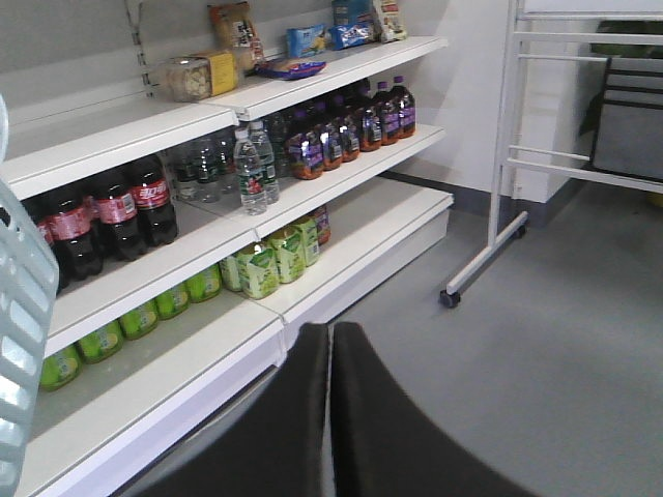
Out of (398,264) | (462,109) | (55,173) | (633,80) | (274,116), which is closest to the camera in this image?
(55,173)

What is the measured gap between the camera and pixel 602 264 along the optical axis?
67.97 inches

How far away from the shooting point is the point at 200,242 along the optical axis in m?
1.22

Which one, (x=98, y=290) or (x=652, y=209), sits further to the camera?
(x=652, y=209)

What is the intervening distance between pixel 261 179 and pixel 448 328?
27.32 inches

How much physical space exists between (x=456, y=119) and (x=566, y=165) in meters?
0.43

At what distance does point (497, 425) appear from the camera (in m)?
1.20

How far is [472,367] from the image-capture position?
53.57 inches

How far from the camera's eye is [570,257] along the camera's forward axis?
1.78 m

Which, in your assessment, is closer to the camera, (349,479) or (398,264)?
(349,479)

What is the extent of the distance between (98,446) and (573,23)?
1.72 meters

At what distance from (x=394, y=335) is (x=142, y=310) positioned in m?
0.69

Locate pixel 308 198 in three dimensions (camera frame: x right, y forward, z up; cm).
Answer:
(-5.7, 139.0, 9.2)

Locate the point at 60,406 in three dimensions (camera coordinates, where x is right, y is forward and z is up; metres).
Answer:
(-0.583, 1.122, -0.379)

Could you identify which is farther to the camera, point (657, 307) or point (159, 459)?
point (657, 307)

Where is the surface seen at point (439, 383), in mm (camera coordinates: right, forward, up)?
(284, 1321, -390)

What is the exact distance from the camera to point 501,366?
1355 millimetres

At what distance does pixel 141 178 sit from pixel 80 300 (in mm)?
288

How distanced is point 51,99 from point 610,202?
6.642 feet

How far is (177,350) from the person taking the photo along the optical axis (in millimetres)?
1257

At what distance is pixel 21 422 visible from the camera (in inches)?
12.44

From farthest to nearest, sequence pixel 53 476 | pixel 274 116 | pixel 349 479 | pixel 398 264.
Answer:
pixel 398 264 → pixel 274 116 → pixel 53 476 → pixel 349 479

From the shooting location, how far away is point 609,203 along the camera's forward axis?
210.5 centimetres
